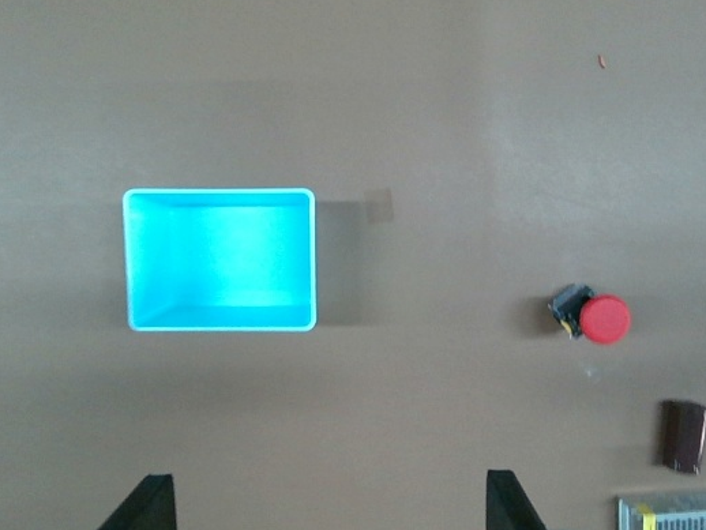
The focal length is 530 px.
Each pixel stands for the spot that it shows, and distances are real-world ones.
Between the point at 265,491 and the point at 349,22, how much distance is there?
0.429m

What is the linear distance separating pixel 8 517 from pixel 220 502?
200mm

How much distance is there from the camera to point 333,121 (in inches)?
18.38

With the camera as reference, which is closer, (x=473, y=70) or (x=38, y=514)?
(x=473, y=70)

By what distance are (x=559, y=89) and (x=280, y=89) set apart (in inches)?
9.61

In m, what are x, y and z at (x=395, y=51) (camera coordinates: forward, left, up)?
(0.462, -0.037, 0.185)

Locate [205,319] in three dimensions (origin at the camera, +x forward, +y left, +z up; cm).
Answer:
(43.5, 12.1, -4.5)

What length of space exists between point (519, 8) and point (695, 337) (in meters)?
0.336

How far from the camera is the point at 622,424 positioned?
47.9cm

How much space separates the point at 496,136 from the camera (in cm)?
46.5

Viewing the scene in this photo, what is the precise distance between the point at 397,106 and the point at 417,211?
93mm

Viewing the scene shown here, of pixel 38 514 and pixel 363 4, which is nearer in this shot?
pixel 363 4

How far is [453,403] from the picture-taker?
0.480 meters

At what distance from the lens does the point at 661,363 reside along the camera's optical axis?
1.559 ft

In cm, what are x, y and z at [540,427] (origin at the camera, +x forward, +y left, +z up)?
(48.0, -17.4, -15.1)

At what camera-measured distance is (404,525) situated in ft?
1.601

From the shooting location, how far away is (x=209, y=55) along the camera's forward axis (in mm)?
465

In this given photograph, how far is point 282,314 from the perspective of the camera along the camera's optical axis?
1.464 feet

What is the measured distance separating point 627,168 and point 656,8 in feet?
0.452

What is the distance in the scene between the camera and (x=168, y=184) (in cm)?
47.3
